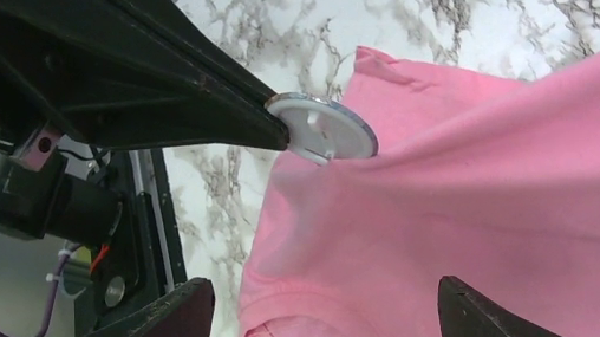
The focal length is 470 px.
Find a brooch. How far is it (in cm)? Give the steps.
Pixel: (317, 129)
Edge pixels: (282, 122), (376, 144)
Apparent span = sqrt((376 - 282)^2 + (144 - 122)^2) = 97 px
Physical span: about 3.5 cm
Depth = focal length * physical span / apparent span = 470 * 3.5 / 97 = 17.0 cm
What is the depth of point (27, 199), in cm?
39.5
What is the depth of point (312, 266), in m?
0.32
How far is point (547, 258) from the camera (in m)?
0.24
